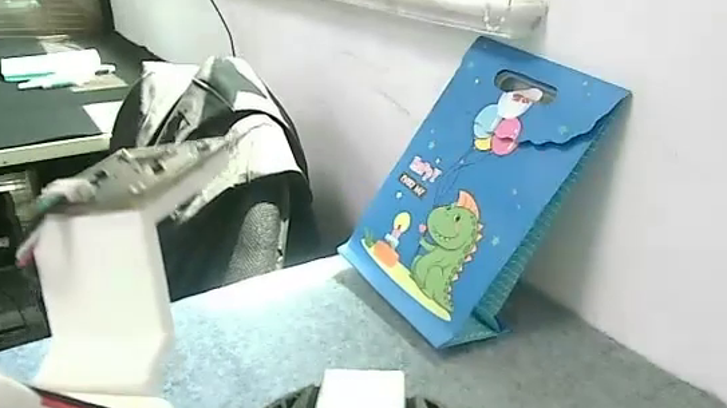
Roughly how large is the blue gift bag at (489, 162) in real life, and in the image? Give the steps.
Physical size ~ 25.4 cm
Edge pixels: (406, 317), (544, 60)
Size in the image = sqrt((544 - 406)**2 + (317 - 60)**2) = 292 px
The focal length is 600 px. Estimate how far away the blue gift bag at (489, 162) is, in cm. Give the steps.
Distance = focal length * physical size / size in the image = 600 * 25.4 / 292 = 52.2 cm
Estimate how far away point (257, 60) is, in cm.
95.2
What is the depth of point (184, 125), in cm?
72.5
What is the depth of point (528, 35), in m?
0.53
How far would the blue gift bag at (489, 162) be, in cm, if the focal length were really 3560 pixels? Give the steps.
Distance = focal length * physical size / size in the image = 3560 * 25.4 / 292 = 309.7 cm
